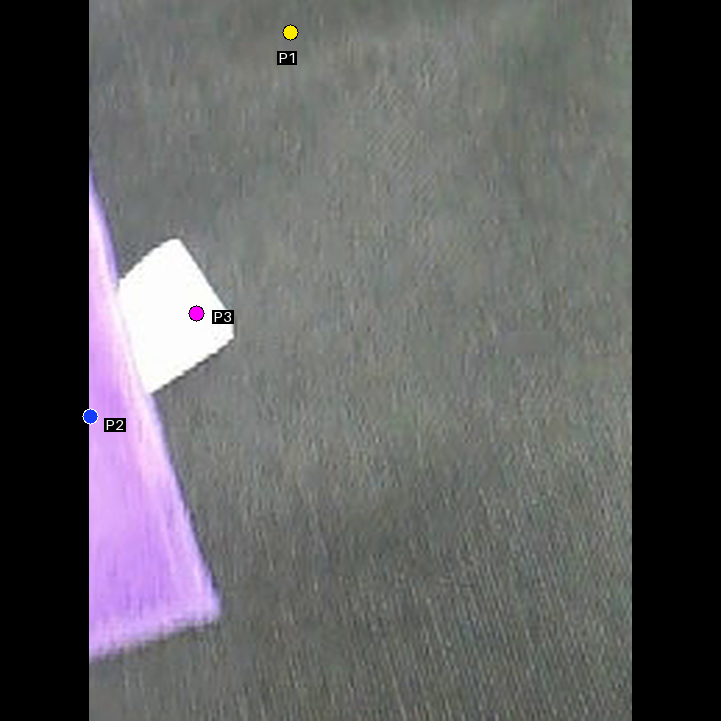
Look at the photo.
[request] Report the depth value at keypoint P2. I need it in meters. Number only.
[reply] 0.286
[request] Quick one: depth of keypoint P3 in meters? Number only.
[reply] 0.301
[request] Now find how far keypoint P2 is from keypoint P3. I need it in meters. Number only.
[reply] 0.033
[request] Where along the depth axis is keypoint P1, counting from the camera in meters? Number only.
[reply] 0.344
